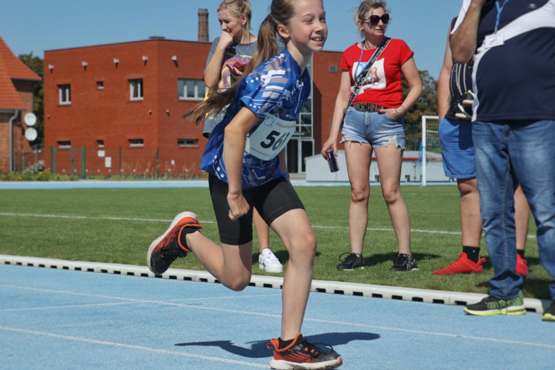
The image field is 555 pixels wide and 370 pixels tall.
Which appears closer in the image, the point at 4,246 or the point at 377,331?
the point at 377,331

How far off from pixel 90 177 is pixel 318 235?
44.0m

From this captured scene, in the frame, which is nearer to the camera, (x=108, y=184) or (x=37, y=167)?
(x=108, y=184)

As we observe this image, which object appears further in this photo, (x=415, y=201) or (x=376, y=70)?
(x=415, y=201)

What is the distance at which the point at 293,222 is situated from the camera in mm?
4818

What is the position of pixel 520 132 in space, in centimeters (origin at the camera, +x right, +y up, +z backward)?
(161, 35, -595)

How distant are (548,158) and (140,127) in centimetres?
5568

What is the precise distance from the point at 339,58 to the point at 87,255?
58530 mm

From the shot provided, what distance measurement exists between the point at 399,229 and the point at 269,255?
1267 millimetres

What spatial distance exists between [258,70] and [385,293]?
9.47 ft

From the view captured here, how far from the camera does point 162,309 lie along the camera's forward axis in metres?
6.60

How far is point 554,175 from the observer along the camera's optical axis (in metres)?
5.91

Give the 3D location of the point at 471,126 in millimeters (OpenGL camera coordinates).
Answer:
(1639, 495, -7559)

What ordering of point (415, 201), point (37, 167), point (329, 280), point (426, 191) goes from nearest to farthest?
point (329, 280) → point (415, 201) → point (426, 191) → point (37, 167)

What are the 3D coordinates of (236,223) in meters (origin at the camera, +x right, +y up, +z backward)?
(-0.24, -0.22, -5.07)

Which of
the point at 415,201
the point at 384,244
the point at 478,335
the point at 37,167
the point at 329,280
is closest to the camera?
the point at 478,335

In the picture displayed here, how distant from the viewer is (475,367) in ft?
15.1

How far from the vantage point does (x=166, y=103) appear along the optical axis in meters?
59.8

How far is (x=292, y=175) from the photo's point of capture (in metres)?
59.5

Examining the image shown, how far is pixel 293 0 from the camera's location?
15.7 ft

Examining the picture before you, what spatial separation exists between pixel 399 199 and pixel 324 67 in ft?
190

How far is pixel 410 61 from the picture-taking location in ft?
27.8

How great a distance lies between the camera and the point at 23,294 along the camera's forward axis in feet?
24.3
